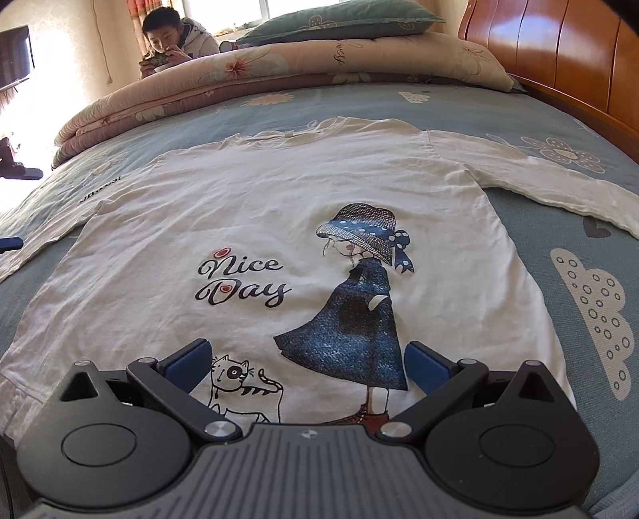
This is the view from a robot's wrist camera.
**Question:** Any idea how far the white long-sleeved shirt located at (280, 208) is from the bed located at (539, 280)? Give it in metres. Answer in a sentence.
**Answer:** They're about 0.226 m apart.

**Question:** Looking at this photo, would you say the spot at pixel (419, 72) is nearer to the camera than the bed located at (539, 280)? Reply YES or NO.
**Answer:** NO.

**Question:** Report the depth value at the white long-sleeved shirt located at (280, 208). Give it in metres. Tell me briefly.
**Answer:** 0.267 m, roughly.

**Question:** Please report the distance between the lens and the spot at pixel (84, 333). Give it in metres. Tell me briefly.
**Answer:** About 0.186 m from the camera.

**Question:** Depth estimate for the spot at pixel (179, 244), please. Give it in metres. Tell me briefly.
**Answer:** 0.251 m, roughly.

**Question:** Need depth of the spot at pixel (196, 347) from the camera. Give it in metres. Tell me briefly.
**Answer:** Roughly 0.114 m from the viewpoint.

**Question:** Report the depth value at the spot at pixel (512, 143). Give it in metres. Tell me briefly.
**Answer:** About 0.347 m.

